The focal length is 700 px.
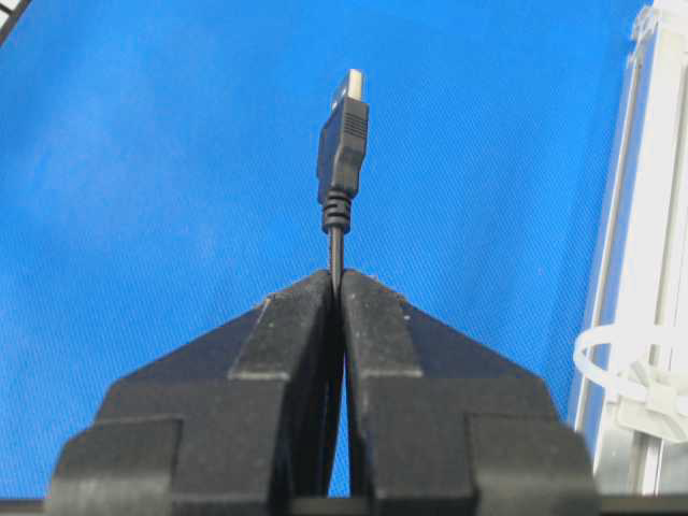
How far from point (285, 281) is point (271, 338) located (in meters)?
0.141

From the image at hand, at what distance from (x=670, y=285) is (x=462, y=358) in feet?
0.528

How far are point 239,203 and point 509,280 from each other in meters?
0.100

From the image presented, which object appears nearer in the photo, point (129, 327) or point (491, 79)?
point (129, 327)

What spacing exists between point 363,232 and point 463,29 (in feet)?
0.337

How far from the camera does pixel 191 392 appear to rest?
75mm

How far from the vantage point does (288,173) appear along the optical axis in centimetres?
25.8

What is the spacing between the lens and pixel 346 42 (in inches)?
11.12

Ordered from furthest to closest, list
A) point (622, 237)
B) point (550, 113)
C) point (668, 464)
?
point (550, 113) > point (622, 237) > point (668, 464)

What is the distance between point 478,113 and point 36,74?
17.2 cm

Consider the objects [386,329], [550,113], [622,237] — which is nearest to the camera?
[386,329]

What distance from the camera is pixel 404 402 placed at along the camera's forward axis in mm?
75

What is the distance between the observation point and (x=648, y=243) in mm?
226

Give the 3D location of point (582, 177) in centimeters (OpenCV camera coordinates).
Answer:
(9.2, -3.4, 26.4)

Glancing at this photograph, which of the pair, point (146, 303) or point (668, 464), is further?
point (146, 303)

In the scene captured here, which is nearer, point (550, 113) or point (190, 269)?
point (190, 269)

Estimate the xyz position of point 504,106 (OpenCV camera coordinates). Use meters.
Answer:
(0.065, -0.063, 0.275)

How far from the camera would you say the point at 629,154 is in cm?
24.7

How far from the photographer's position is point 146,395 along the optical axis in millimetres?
75

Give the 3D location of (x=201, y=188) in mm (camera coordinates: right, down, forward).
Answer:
(-50, -29, 254)

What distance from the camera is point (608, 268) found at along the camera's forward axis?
0.783 ft

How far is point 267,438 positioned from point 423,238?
0.188 m

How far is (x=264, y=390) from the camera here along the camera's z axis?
7.6cm
